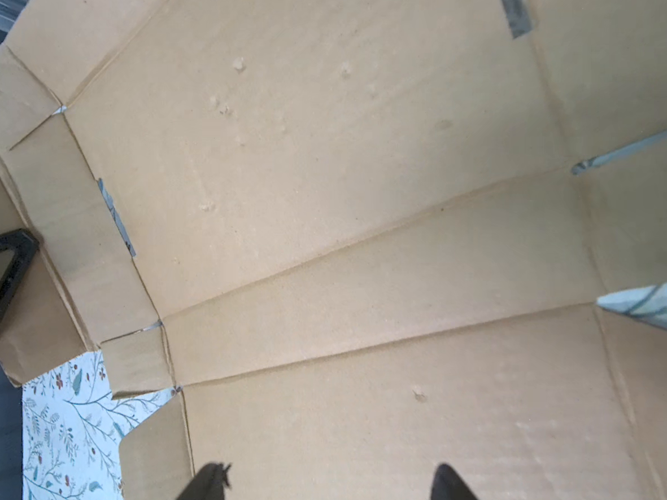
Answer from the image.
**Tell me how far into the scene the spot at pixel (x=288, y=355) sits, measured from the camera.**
22.0cm

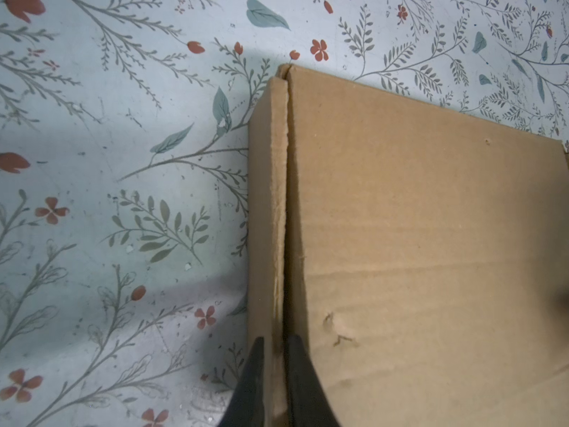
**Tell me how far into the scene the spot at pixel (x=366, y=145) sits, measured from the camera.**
12.8cm

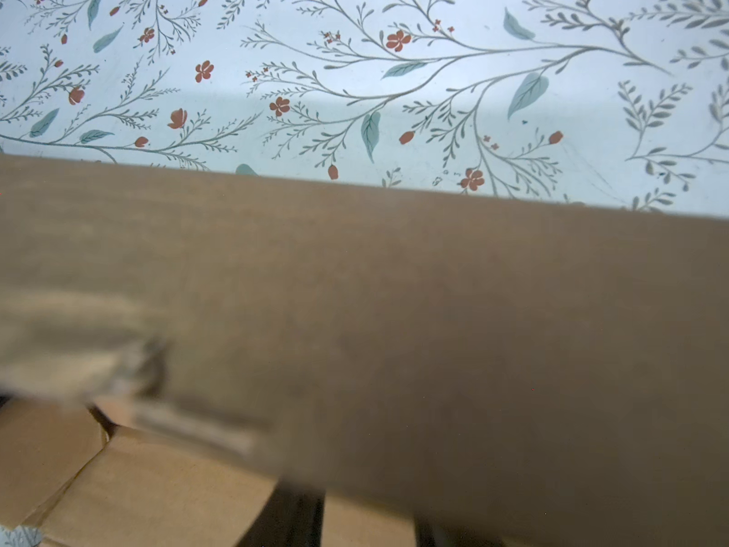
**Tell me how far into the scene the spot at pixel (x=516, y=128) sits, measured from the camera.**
17.6cm

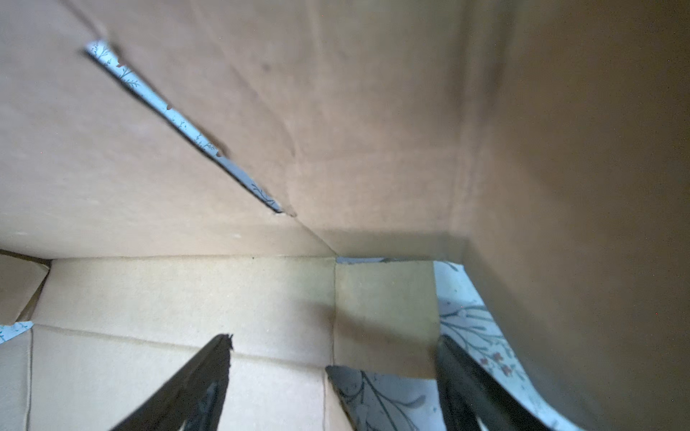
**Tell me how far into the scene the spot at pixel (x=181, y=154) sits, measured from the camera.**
6.0cm

